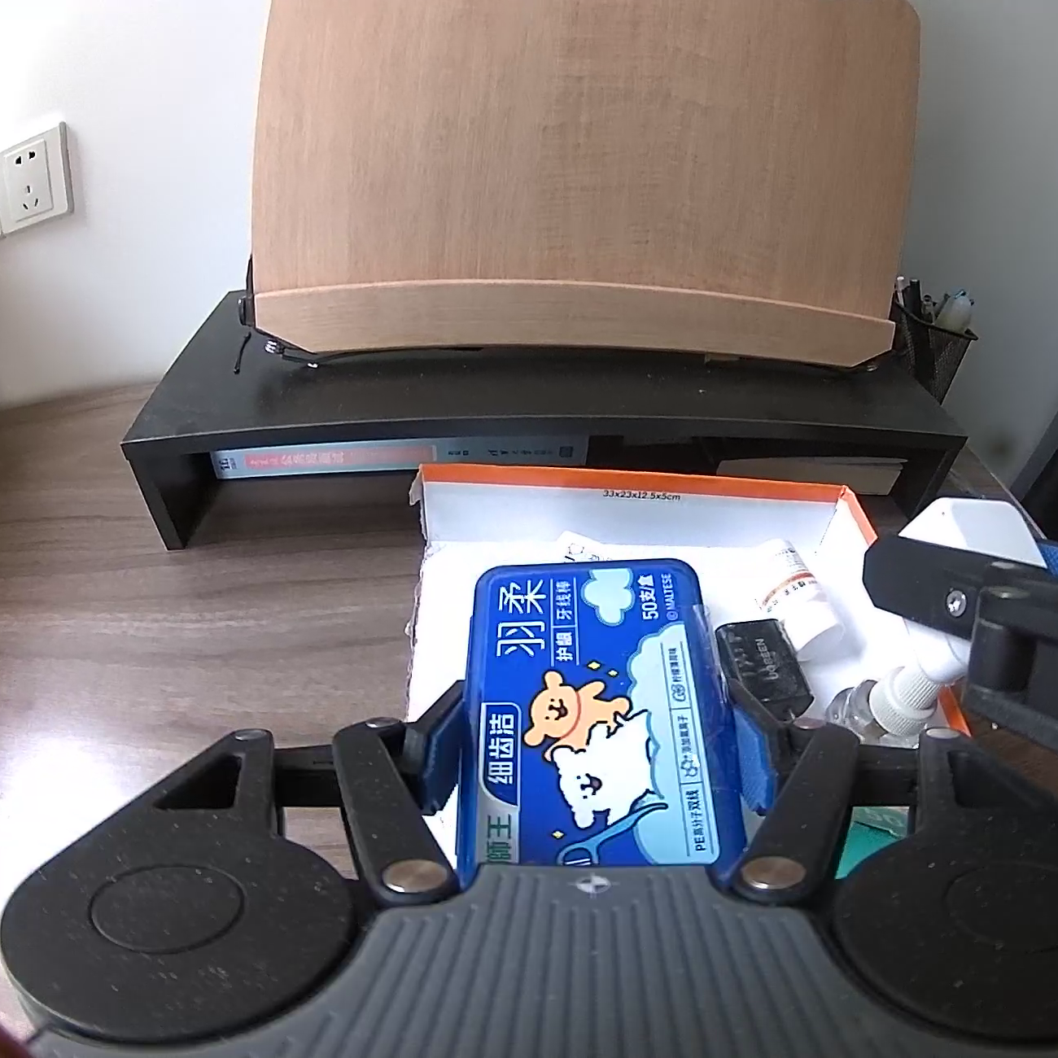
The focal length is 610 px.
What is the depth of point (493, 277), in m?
0.293
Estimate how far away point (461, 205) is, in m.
0.269
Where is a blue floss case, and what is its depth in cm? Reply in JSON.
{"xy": [597, 754], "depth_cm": 11.6}
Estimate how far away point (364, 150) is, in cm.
24.1
